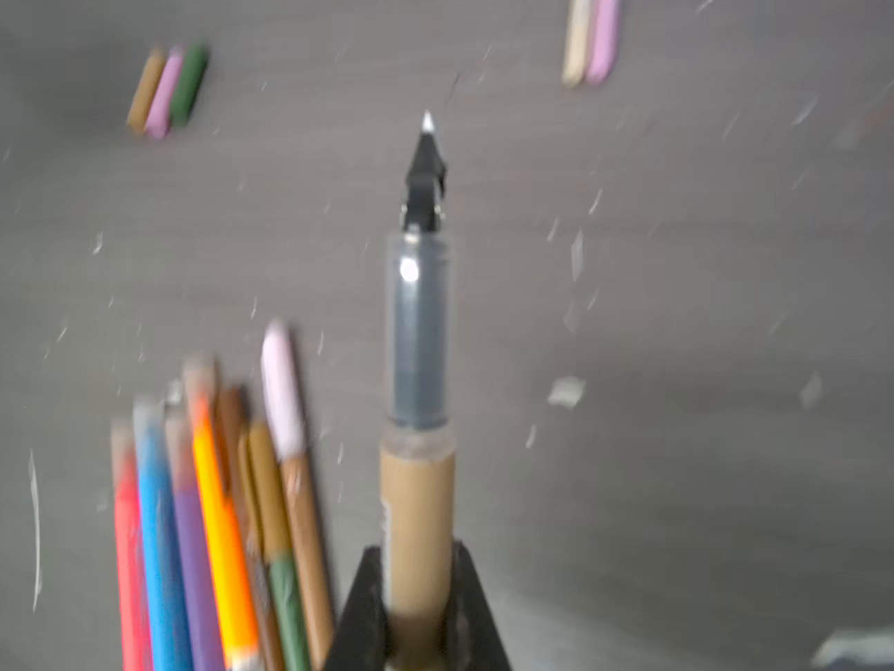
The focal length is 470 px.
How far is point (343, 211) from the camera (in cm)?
24.4
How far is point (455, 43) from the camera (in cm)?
25.0
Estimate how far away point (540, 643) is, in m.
0.164
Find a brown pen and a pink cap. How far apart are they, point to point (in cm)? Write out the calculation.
Brown pen: pixel (232, 397), depth ≈ 22.4 cm
Pink cap: pixel (278, 357), depth ≈ 22.0 cm
Offset in the image plane ≈ 3.0 cm
Depth offset = 22.4 - 22.0 = 0.4 cm
Distance = √(offset in the image plane² + depth offset²) = √(3.0² + 0.4²) = 3.0 cm
